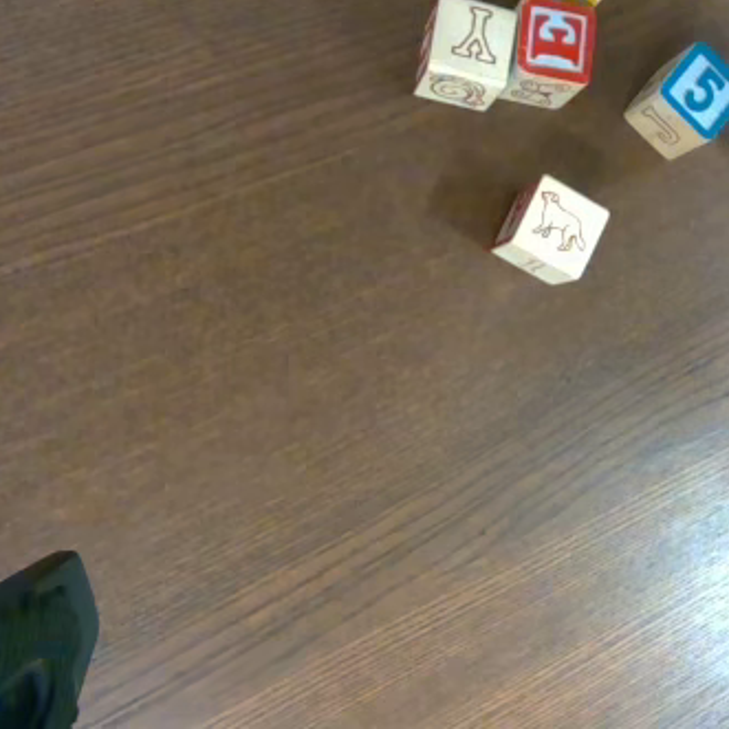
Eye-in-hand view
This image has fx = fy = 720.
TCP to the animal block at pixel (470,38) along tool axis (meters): 0.213
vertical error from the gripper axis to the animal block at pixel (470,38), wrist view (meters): 0.055 up
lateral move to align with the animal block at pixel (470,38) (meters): 0.008 right
